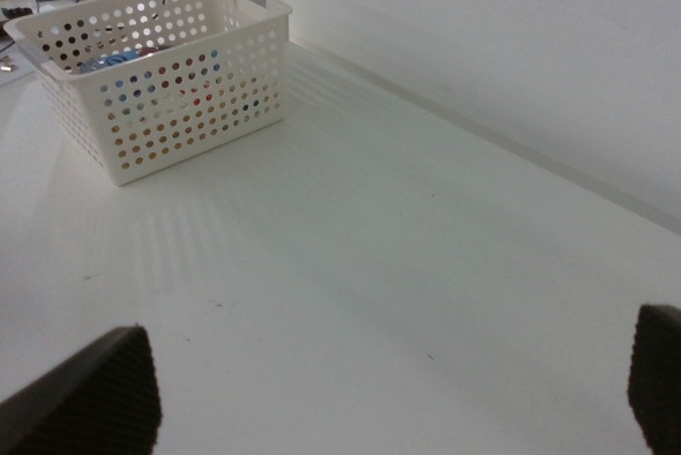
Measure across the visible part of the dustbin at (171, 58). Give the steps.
True size: about 28.1 cm
Opposite edges: (54, 107), (290, 10)
Apparent size = sqrt((290 - 54)^2 + (107 - 10)^2) = 255 px
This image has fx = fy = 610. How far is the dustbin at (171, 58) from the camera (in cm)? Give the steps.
Depth = focal length * true size / apparent size = 610 * 28.1 / 255 = 67.2 cm
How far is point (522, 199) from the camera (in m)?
0.68
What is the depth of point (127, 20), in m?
0.77
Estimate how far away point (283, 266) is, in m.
0.59
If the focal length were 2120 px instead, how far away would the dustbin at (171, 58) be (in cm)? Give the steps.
Depth = focal length * true size / apparent size = 2120 * 28.1 / 255 = 233.6 cm
